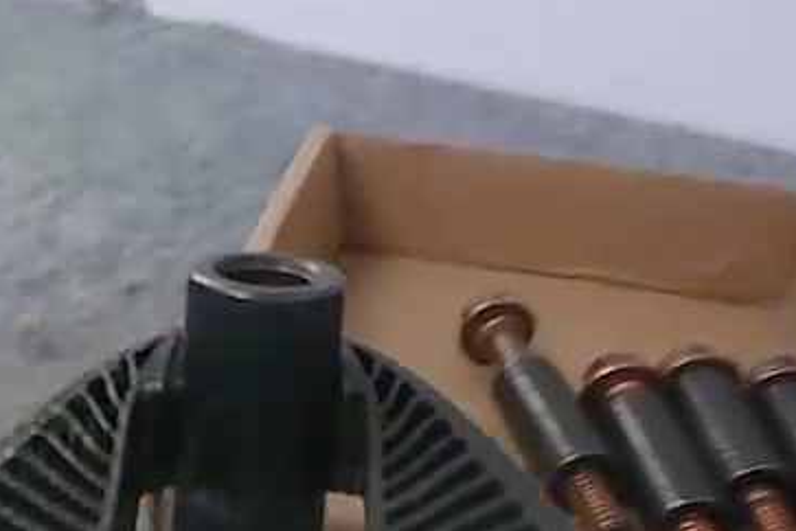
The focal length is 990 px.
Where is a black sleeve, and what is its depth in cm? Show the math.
Position in the image: (262, 422)
Edge pixels: (179, 413), (339, 427)
Size in the image = √((339 − 179)² + (427 − 413)²) = 161 px
Real size ≈ 1.9 cm
Distance from the camera = focal length × real size / size in the image = 990 × 1.9 / 161 = 11.7 cm
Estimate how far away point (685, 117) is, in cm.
41.8
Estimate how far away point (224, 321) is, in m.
0.109
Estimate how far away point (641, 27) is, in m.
0.412
